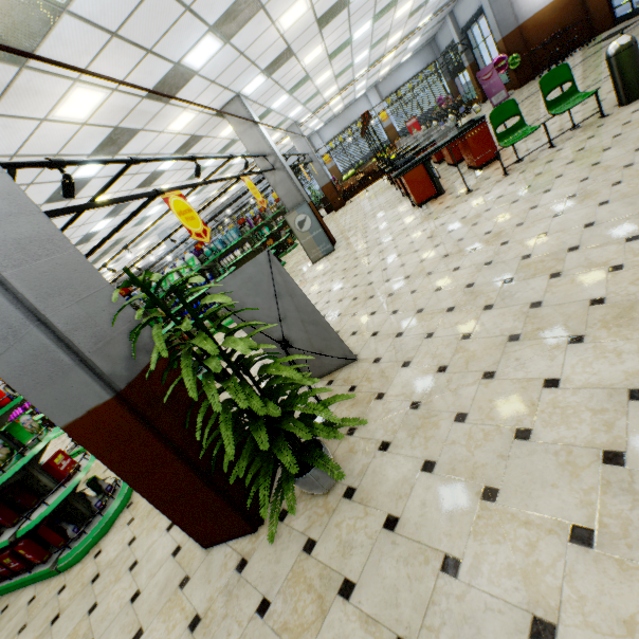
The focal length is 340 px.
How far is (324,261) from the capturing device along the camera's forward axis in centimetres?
998

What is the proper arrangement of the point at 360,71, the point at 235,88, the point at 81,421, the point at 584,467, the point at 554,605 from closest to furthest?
the point at 554,605 → the point at 584,467 → the point at 81,421 → the point at 235,88 → the point at 360,71

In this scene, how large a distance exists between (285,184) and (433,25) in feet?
55.8

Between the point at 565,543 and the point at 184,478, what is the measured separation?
2349mm

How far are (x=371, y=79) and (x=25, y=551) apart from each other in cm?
2665

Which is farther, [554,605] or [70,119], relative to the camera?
[70,119]

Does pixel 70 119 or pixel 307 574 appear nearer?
pixel 307 574

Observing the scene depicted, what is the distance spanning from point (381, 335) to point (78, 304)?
10.1 feet

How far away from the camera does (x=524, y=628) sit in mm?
1391

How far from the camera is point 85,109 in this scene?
5.70 meters

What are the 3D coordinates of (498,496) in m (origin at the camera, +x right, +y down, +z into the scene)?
(0.99, 0.98, 1.87)

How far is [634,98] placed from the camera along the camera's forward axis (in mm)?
5692

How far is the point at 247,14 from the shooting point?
6.36 meters

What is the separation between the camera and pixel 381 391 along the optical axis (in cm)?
327

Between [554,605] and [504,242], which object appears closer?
[554,605]

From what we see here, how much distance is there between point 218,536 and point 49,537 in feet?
9.94

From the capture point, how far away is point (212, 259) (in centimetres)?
991

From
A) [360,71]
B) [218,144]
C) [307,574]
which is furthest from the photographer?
[360,71]

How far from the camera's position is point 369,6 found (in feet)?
33.4

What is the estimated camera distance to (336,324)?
17.6 feet

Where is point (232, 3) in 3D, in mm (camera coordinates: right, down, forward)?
(-1476, -5326, 5794)

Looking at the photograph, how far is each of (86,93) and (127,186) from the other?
211 inches

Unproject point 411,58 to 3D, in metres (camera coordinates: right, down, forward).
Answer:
(6.44, -18.38, 24.31)
